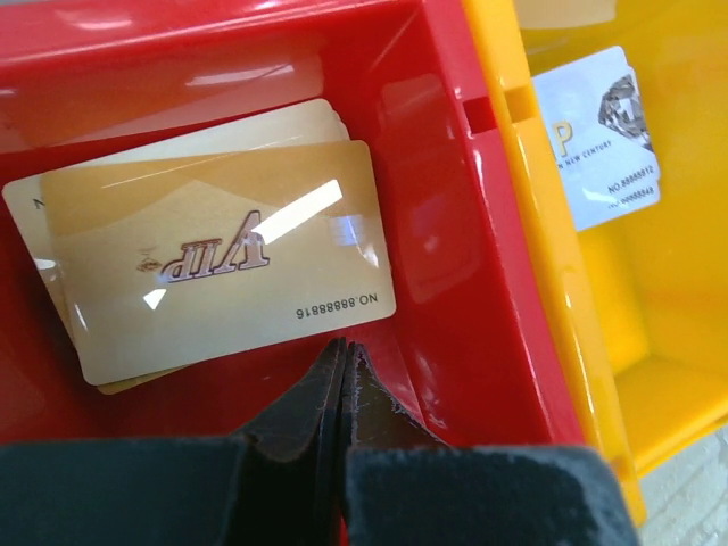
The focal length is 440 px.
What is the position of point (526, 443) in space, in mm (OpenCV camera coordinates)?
(38, 40, 107)

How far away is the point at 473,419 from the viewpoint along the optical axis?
130 mm

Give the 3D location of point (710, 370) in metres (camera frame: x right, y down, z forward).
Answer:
(0.144, 0.040, 0.186)

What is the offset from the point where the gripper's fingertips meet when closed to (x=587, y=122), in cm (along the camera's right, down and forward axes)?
(8.6, -8.0, 0.9)

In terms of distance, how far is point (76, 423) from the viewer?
105mm

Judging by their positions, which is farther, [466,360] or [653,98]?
[653,98]

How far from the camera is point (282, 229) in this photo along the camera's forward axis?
123 mm

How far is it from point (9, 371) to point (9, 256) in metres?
0.032

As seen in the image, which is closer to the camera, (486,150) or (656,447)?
(486,150)

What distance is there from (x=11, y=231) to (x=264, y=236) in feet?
0.198

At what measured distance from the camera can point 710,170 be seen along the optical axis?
0.544ft

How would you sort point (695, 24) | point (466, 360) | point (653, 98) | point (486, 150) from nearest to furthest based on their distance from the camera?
point (486, 150) < point (466, 360) < point (695, 24) < point (653, 98)

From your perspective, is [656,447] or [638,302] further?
[638,302]

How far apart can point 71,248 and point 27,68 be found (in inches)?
1.90

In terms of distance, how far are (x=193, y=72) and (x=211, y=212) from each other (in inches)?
1.48

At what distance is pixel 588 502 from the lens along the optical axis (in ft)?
0.101

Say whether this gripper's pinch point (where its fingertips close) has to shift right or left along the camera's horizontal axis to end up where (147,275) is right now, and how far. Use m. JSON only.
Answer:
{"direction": "left", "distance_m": 0.049}

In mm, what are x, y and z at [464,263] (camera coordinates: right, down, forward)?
(22, -3, 107)

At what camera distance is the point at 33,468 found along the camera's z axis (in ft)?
0.104

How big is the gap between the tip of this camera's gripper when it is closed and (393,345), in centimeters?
2.3

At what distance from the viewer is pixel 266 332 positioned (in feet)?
0.402

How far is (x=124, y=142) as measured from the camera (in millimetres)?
114

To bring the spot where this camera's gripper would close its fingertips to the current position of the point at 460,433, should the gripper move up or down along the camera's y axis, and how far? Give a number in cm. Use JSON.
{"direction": "down", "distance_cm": 2.6}

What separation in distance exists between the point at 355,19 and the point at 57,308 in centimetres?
9.6

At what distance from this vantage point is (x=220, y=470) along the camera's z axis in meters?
0.032

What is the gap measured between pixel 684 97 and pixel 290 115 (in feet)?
0.475

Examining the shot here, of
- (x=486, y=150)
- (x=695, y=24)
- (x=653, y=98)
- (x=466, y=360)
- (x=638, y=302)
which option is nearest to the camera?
(x=486, y=150)
